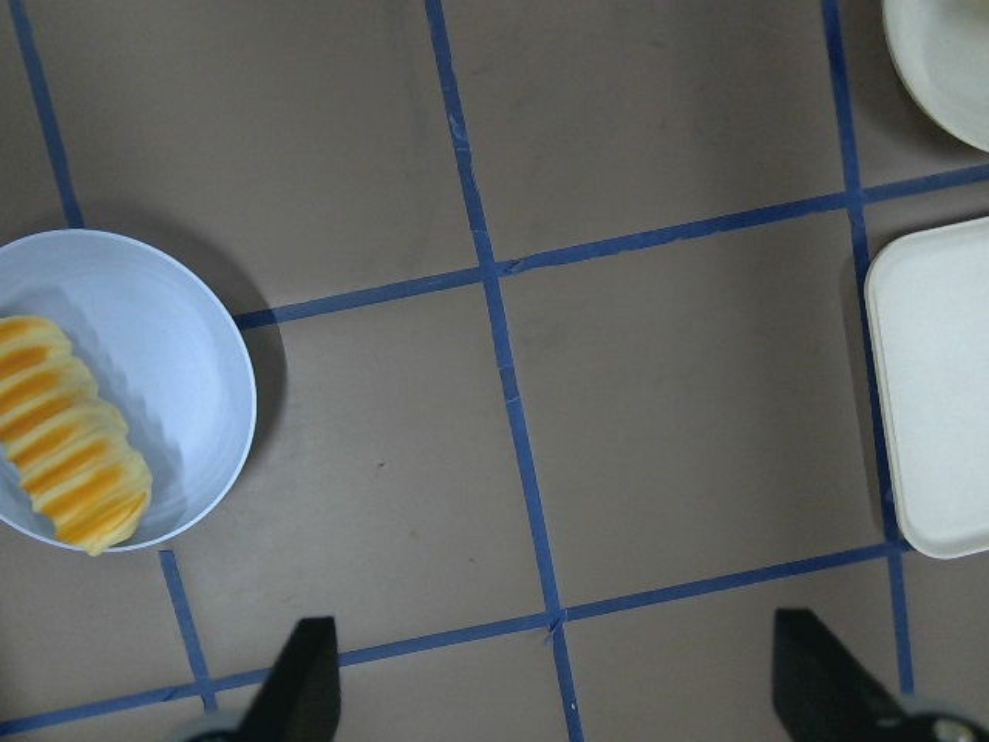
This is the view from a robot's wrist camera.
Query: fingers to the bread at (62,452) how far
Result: 37.3 centimetres
